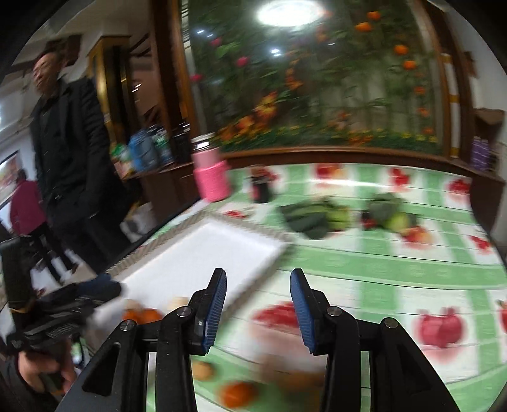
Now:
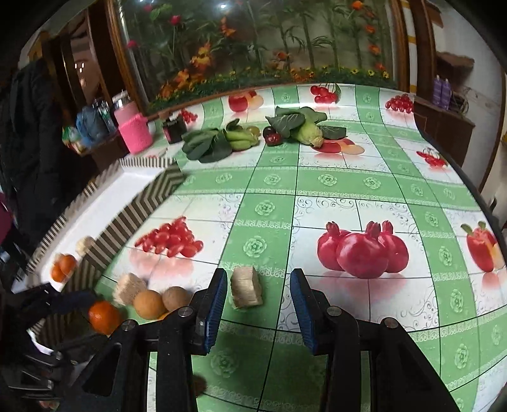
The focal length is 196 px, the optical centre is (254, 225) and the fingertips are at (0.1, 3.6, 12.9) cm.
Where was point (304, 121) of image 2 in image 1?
[397, 212]
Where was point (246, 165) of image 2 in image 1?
[351, 250]
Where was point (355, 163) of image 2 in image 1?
[432, 253]
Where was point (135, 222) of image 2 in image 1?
[250, 294]
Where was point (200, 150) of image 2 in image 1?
[301, 223]
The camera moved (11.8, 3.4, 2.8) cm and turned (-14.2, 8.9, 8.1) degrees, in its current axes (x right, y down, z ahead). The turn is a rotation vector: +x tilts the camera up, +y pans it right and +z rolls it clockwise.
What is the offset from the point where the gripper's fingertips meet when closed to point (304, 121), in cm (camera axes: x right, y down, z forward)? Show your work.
Same point in image 1: (397, 212)
Lens distortion: too large to triangulate
Estimated depth ≈ 26.8 cm
Right of the camera ≈ 7.8 cm
Down from the camera ≈ -16.2 cm
Offset = (right, down, depth) - fingertips = (7.8, -16.2, 26.8) - (0.1, 3.6, 12.9) = (7.7, -19.8, 13.9) cm
If I closed now, would that point be between the fingertips? no
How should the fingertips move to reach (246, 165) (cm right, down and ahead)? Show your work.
Same point in image 1: (351, 250)
Lens distortion: too large to triangulate
Estimated depth ≈ 27.4 cm
Right of the camera ≈ -1.2 cm
Down from the camera ≈ -8.6 cm
Offset = (right, down, depth) - fingertips = (-1.2, -8.6, 27.4) - (0.1, 3.6, 12.9) = (-1.3, -12.2, 14.5) cm
If I closed now, would that point be between the fingertips? no
